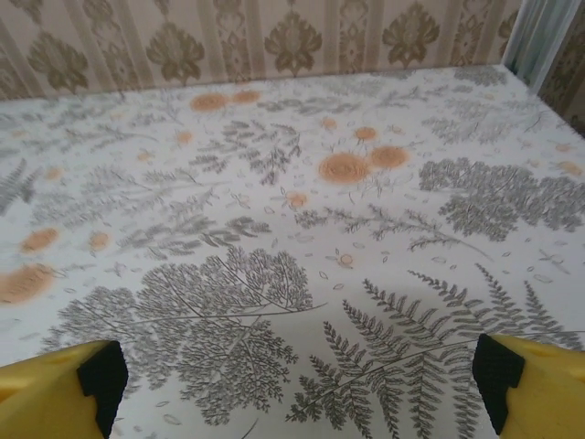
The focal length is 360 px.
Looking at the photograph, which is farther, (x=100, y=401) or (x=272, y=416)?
(x=272, y=416)

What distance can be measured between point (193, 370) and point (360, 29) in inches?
15.91

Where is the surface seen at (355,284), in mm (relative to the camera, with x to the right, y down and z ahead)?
(37, 40, 218)

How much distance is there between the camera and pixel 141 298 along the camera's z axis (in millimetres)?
219

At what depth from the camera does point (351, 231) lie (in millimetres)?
248

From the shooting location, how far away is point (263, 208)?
0.268m

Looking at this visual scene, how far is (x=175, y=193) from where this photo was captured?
285 mm

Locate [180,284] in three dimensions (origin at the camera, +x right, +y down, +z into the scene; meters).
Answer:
(-0.072, 0.041, 0.225)

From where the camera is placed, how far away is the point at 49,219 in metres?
0.272

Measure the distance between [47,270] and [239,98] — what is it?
24.7 cm

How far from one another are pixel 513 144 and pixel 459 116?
0.187 feet

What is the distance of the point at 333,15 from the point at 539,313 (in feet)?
1.201

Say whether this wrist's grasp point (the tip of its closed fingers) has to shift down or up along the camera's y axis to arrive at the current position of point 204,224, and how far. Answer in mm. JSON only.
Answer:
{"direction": "up", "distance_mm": 32}

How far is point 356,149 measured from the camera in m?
0.313

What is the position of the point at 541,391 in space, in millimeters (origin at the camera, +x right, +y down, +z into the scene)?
(49, 34, 70)

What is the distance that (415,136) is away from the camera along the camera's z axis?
322 mm

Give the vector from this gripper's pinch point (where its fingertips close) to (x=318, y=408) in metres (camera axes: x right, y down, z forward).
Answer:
(0.010, 0.056, 0.078)

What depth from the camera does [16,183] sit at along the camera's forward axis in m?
0.305

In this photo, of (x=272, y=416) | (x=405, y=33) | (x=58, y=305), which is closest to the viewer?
(x=272, y=416)

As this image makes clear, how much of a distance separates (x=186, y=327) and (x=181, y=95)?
28.8 centimetres

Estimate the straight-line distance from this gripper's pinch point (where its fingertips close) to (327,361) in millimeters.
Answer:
103

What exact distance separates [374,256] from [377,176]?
8.2 centimetres

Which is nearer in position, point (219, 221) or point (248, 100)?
point (219, 221)

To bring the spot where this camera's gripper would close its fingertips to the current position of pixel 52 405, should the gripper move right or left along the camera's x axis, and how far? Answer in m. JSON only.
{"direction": "left", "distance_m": 0.047}

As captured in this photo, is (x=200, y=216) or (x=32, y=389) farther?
(x=200, y=216)

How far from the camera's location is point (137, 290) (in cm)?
22.3

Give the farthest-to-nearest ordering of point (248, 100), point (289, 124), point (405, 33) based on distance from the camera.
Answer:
point (405, 33) → point (248, 100) → point (289, 124)
